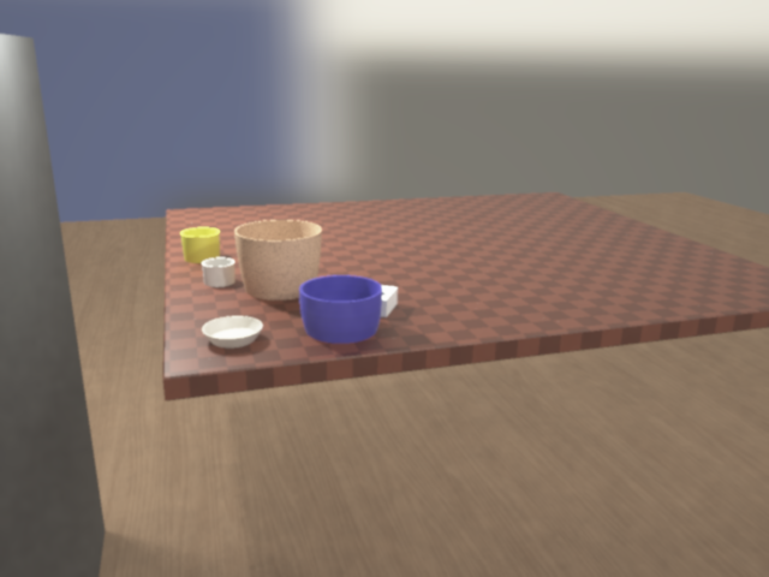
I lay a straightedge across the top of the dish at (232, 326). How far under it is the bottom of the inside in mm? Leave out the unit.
13
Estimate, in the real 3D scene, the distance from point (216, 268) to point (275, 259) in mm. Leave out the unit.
126
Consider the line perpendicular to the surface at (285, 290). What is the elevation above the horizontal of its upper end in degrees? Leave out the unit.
11
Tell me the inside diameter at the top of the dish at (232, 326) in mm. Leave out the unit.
71
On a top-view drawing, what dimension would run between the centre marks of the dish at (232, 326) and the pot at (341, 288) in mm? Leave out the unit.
140
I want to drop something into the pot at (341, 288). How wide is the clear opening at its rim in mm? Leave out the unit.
101
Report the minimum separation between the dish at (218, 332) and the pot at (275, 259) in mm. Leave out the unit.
107
